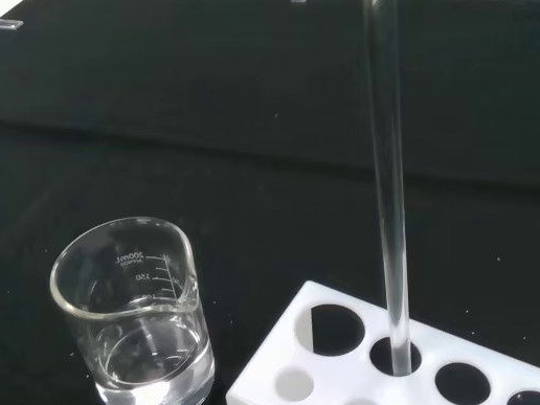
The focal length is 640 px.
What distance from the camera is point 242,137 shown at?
55.5 cm

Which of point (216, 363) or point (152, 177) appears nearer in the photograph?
point (216, 363)

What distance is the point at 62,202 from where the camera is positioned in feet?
1.656

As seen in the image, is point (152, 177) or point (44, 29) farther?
point (44, 29)

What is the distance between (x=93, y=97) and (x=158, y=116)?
7.8 centimetres

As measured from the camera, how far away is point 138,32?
0.722 m

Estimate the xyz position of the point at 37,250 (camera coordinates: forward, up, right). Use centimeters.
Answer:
(46.6, -3.5, -16.8)

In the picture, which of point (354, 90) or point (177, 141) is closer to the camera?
point (177, 141)

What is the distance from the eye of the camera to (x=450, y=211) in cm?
46.5

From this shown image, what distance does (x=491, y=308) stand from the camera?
396 millimetres

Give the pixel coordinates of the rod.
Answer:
(388, 170)

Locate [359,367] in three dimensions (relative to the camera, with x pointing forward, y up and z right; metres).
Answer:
(0.265, -0.069, 0.037)

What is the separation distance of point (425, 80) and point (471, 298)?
0.267m

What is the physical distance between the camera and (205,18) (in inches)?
29.06

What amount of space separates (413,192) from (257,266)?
0.449ft

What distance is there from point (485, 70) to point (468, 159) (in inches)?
5.60

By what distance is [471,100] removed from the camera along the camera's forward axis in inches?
22.52

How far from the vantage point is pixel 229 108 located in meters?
0.591
